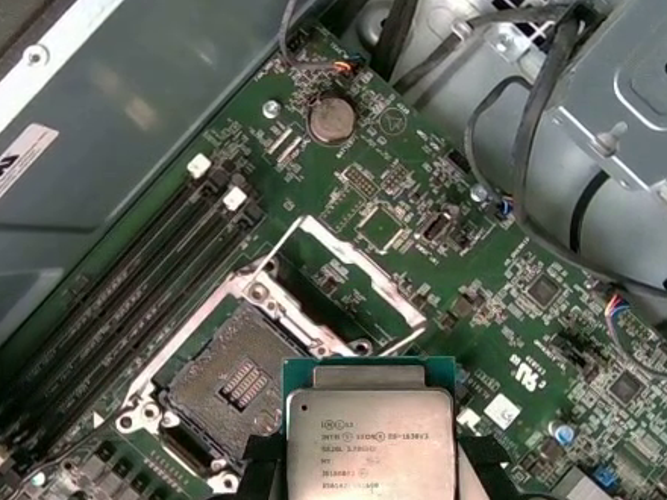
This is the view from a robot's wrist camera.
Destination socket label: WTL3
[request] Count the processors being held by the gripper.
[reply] One
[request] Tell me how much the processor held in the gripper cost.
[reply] Can't tell from the photo
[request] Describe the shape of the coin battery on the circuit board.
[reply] It is a flat, round disc.
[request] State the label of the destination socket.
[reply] WTL3
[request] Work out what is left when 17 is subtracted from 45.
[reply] Subtracting 17 from 45 leaves 28.
[request] Tell me how far into the scene the spot at (360, 268) sits, measured from the camera. Roughly is fine. Spell it out.
[reply] two hundred seventy millimetres
